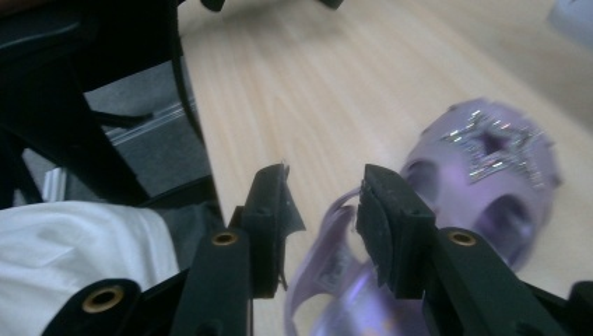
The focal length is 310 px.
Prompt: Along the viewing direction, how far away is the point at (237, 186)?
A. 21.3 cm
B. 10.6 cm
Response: A

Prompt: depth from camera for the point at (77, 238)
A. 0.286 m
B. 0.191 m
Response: A

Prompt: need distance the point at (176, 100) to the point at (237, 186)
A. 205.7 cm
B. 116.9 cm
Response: B

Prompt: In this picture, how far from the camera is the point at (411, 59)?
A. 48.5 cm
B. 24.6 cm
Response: B

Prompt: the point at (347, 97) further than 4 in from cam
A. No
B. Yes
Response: B

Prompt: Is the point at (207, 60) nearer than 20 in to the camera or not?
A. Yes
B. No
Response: A

